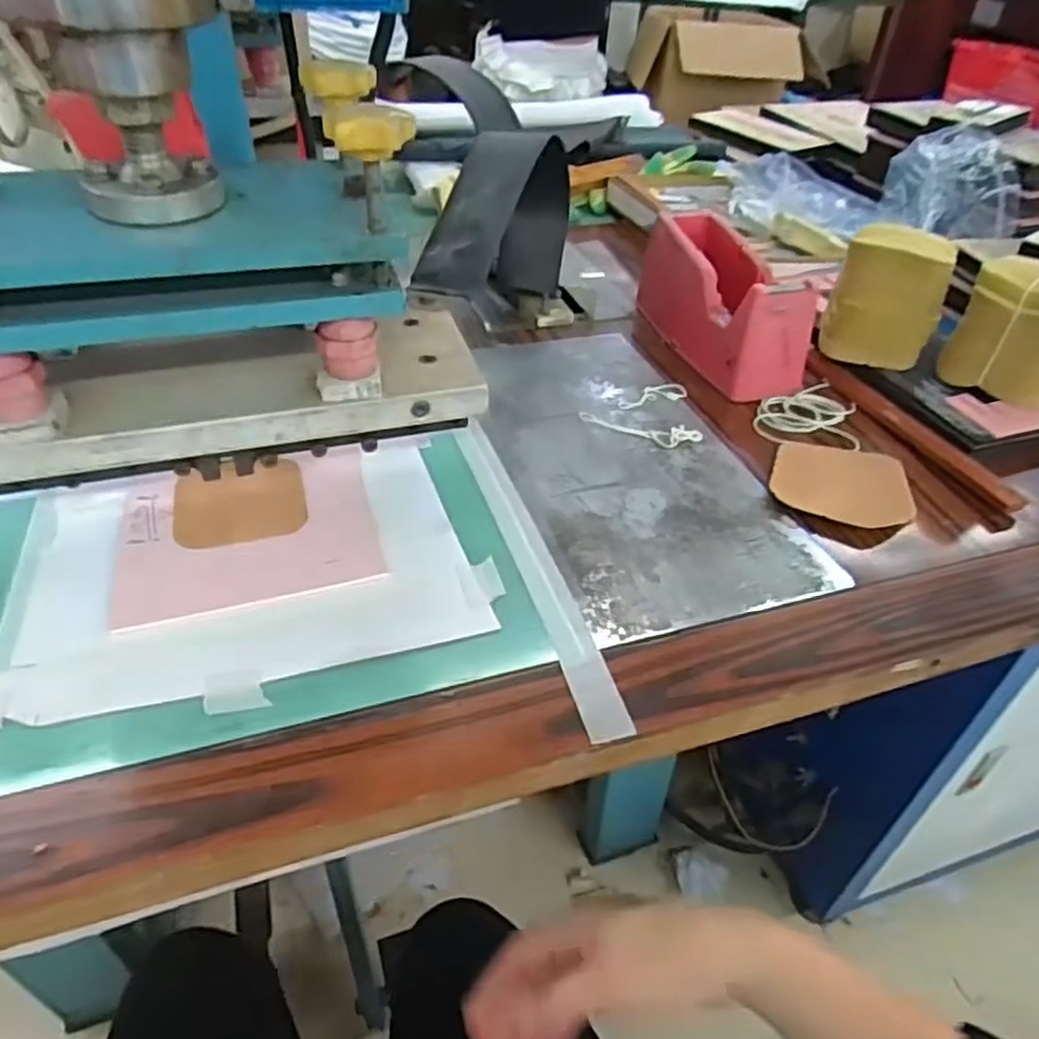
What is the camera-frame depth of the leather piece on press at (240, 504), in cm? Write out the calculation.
Opposite edges: (172, 516), (306, 495)
True span parallel to the image plane ≈ 9.0 cm
Apparent span = √((306 − 172)² + (516 − 495)²) = 136 px
Focal length ≈ 750 px
Distance from the camera = focal length × true span / apparent span = 750 × 9.0 / 136 = 49.6 cm
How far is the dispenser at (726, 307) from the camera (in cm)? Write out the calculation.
Opposite edges: (644, 252), (804, 373)
True span parallel to the image plane ≈ 18.0 cm
Apparent span = √((804 − 644)² + (373 − 252)²) = 201 px
Distance from the camera = focal length × true span / apparent span = 750 × 18.0 / 201 = 67.2 cm
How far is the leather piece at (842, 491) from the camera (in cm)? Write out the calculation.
Opposite edges: (768, 480), (915, 503)
True span parallel to the image plane ≈ 10.7 cm
Apparent span = √((915 − 768)² + (503 − 480)²) = 149 px
Distance from the camera = focal length × true span / apparent span = 750 × 10.7 / 149 = 53.9 cm
